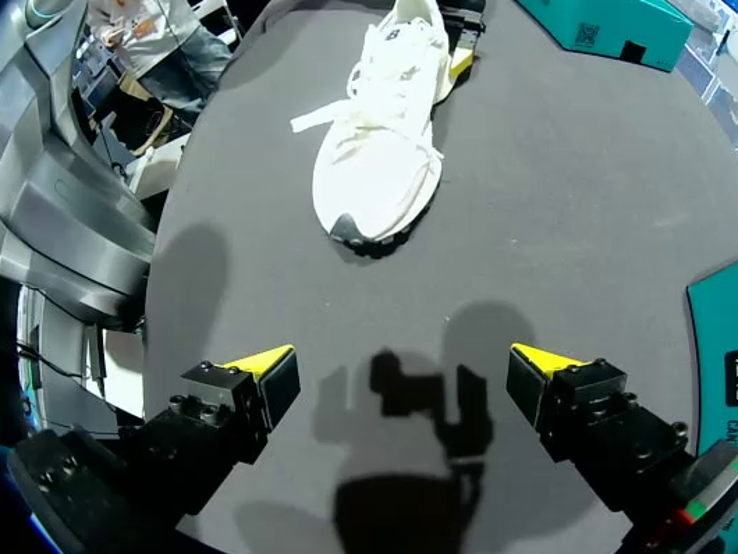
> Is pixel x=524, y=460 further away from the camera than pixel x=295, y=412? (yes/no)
no
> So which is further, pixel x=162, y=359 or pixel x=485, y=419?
pixel x=162, y=359
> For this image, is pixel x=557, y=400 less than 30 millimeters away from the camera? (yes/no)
no
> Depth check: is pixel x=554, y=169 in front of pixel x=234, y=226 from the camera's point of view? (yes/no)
yes
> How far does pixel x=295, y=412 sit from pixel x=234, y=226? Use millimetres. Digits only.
198
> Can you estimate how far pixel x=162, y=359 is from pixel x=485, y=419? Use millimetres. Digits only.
330
